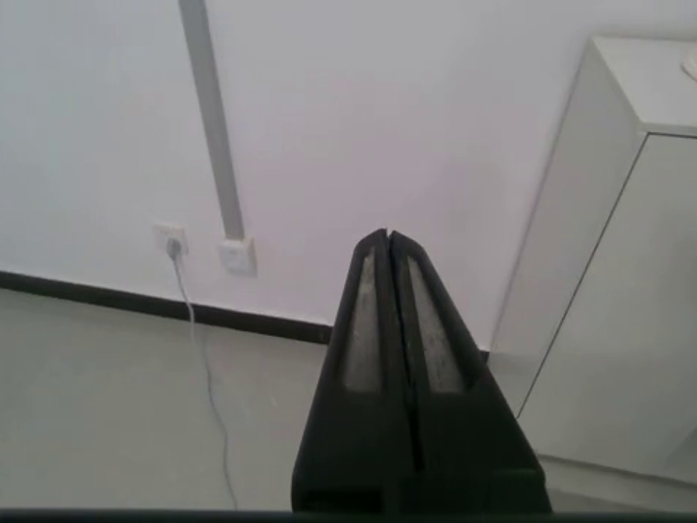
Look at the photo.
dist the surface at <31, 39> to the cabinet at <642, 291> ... 110.9 cm.
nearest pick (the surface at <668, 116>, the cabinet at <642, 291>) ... The surface at <668, 116>.
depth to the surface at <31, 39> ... 86.9 cm.
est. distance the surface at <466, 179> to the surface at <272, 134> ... 38.3 cm.
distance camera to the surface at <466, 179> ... 90.7 cm.
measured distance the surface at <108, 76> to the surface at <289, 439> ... 84.4 cm.
